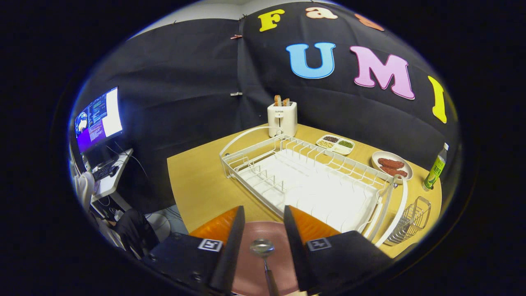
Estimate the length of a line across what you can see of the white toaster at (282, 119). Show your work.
Real size ≈ 12.6 cm
Opposite edges: (268, 120), (297, 119)
Apparent size = √((297 - 268)² + (120 - 119)²) = 29 px
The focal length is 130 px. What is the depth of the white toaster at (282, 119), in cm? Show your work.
Depth = focal length × real size / apparent size = 130 × 12.6 / 29 = 56.5 cm
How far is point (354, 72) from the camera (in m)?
0.438
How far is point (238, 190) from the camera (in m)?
0.342
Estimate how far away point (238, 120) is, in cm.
104.0
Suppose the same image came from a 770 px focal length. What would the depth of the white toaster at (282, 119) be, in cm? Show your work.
Depth = focal length × real size / apparent size = 770 × 12.6 / 29 = 334.6 cm
